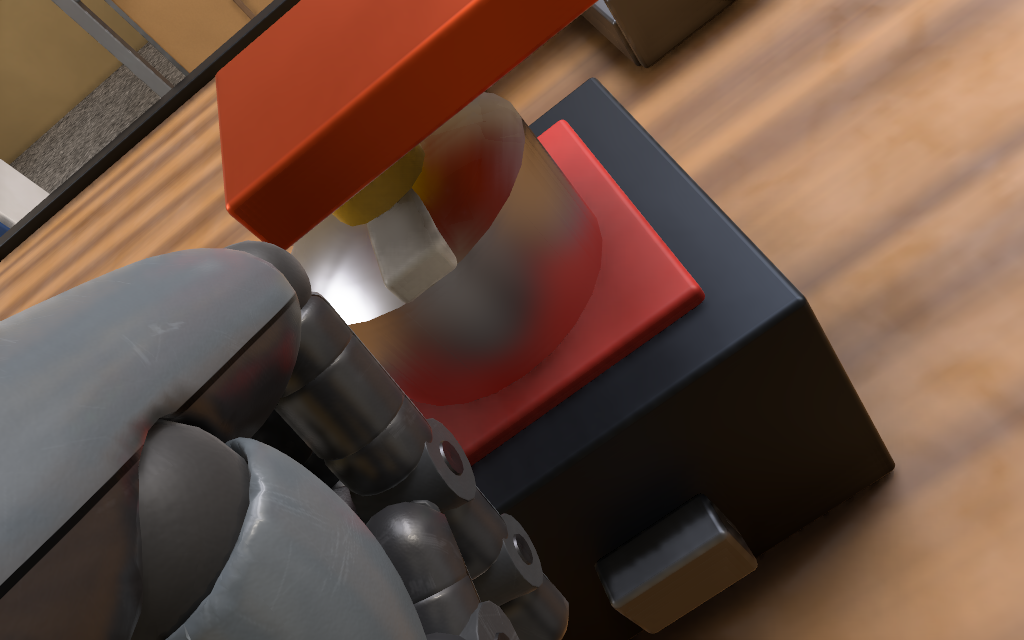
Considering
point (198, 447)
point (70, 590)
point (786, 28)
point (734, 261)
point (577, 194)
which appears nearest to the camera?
point (70, 590)

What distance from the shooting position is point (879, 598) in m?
0.227

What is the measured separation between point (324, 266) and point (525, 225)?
2.02 inches

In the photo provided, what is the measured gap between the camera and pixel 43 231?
82.2cm

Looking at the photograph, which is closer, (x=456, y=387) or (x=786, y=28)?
(x=456, y=387)

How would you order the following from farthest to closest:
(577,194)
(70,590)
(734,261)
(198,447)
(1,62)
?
(1,62)
(577,194)
(734,261)
(198,447)
(70,590)

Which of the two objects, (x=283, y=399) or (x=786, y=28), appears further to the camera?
(x=786, y=28)

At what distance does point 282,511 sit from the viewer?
8.5 cm

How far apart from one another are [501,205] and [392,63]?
0.043 meters

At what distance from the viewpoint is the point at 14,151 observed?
4.716 metres

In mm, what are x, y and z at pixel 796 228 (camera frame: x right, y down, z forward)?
(107, -34, 313)

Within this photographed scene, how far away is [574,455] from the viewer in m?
0.195

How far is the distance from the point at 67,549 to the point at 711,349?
0.149 metres

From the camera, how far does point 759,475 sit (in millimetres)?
223

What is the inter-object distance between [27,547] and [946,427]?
24.3cm

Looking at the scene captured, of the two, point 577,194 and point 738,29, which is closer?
point 577,194

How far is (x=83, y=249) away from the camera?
0.729 meters

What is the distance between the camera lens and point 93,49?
4.516m

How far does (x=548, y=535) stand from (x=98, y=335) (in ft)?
0.474

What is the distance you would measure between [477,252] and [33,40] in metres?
5.132

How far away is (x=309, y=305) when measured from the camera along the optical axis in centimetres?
13.7

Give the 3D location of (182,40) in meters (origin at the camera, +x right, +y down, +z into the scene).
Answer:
(-1.293, -1.096, 3.256)

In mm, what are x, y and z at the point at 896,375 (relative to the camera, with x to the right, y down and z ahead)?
(120, 17, 259)
